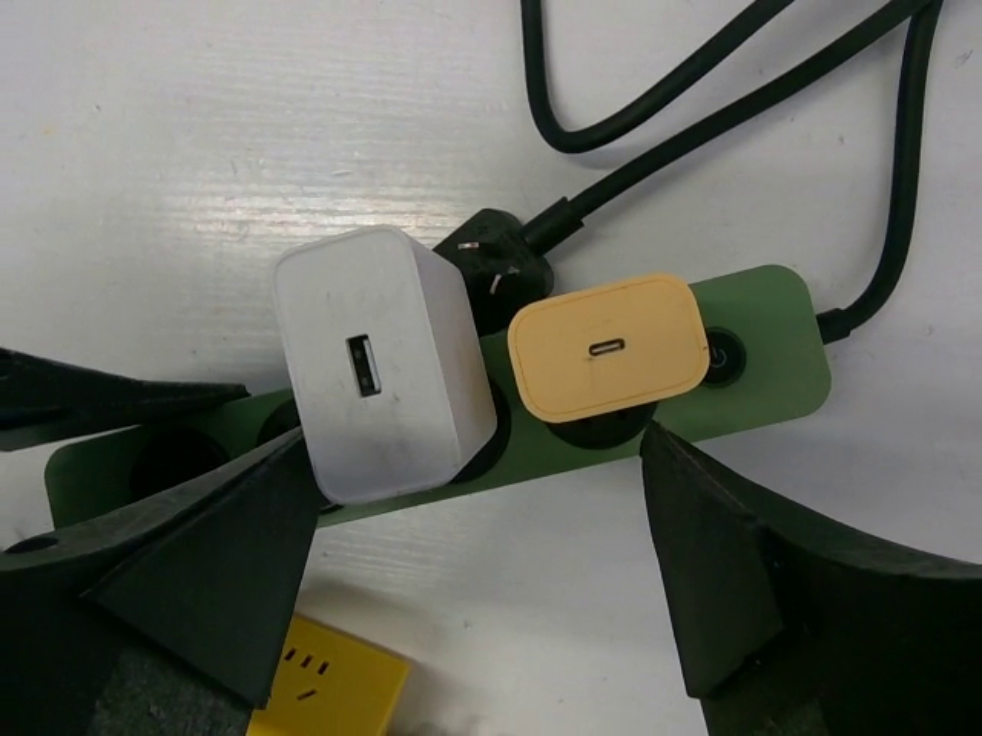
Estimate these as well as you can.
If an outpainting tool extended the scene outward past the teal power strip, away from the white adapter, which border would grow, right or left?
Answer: right
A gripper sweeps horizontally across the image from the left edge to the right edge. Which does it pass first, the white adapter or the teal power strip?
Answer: the white adapter
